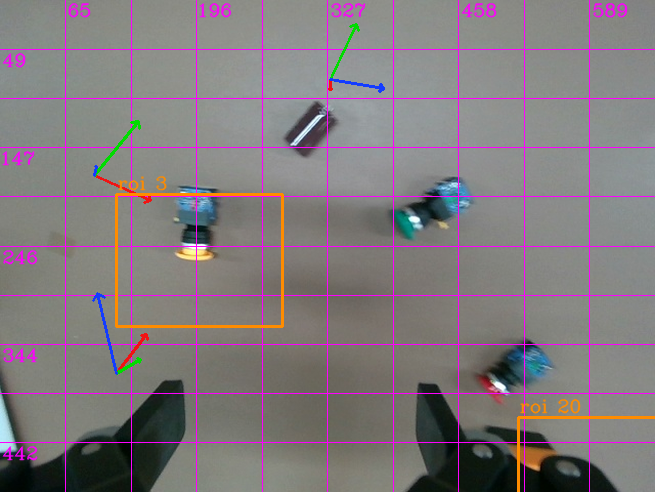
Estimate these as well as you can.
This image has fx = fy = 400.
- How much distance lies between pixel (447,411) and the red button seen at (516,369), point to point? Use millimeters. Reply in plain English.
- distance from pixel (447,411) to the red button seen at (516,369) is roughly 382 millimetres
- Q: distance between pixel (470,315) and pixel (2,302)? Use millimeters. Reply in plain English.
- A string stretched from pixel (470,315) to pixel (2,302) would measure 560 millimetres.
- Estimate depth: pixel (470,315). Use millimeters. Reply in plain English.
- Measured from the camera, pixel (470,315) is 466 millimetres away.
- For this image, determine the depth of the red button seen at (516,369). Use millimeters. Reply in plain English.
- The depth of the red button seen at (516,369) is 454 millimetres.
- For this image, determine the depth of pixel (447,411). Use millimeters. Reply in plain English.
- Looking through the camera, pixel (447,411) is about 127 millimetres away.
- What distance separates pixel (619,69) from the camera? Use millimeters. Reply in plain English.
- Along the camera's viewing axis, pixel (619,69) is 403 millimetres out.
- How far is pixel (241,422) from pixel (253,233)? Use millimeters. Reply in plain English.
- Between pixel (241,422) and pixel (253,233), the distance is 248 millimetres.
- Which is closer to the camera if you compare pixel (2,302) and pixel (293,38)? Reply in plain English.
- Out of pixel (2,302) and pixel (293,38), closest to the camera is pixel (293,38).
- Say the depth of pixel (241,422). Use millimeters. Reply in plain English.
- The distance from the camera to pixel (241,422) is 505 millimetres.
